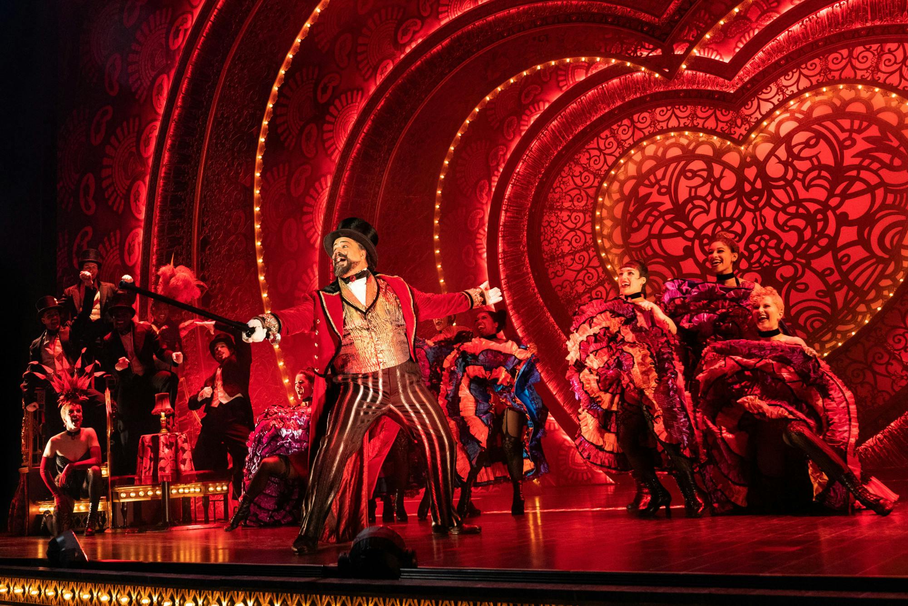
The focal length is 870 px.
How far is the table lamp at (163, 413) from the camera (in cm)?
713.3
